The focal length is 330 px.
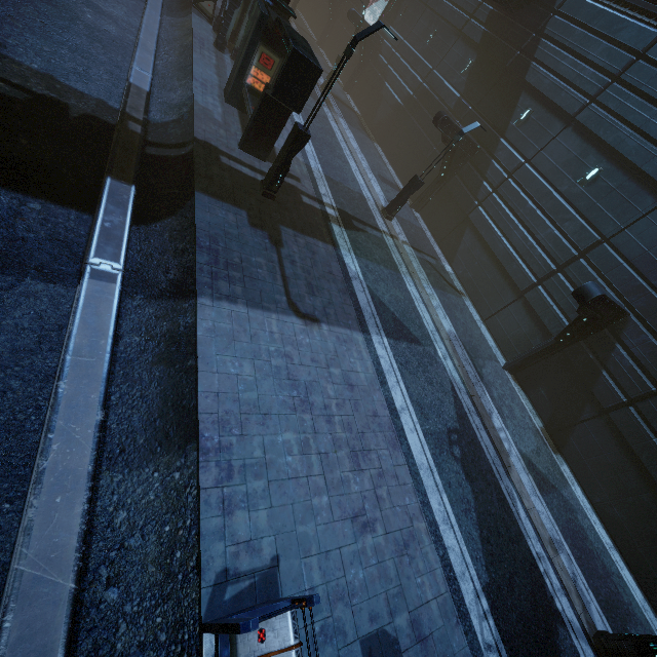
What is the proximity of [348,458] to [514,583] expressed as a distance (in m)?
5.34

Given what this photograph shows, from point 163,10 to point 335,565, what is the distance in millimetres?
27175

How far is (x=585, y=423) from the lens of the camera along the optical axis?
13.3 metres

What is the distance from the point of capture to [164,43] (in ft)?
52.4

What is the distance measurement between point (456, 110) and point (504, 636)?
25.1 metres

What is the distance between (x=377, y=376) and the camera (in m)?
9.39

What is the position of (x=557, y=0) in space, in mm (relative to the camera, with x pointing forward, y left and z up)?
(16875, -11786, 16849)

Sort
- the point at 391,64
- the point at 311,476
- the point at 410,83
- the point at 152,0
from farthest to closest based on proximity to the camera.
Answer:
the point at 391,64 → the point at 410,83 → the point at 152,0 → the point at 311,476

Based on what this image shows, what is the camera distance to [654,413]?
11617mm

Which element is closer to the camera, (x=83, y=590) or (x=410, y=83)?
(x=83, y=590)

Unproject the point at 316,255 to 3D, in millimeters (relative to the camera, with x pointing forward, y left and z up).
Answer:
(11211, 403, 2505)

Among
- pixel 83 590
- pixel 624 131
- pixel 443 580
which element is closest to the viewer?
pixel 83 590

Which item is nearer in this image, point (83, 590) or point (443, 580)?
point (83, 590)

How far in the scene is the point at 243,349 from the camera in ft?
23.5

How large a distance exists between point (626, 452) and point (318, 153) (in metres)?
18.6

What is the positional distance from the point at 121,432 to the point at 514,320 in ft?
54.4

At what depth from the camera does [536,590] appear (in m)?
8.26

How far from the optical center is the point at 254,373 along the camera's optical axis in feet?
22.9

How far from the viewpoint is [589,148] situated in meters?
14.8

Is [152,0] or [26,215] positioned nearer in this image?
[26,215]

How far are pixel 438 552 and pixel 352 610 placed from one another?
104 inches

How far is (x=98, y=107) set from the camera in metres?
10.6

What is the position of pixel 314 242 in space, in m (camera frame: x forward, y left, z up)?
(11.60, 0.49, 3.03)
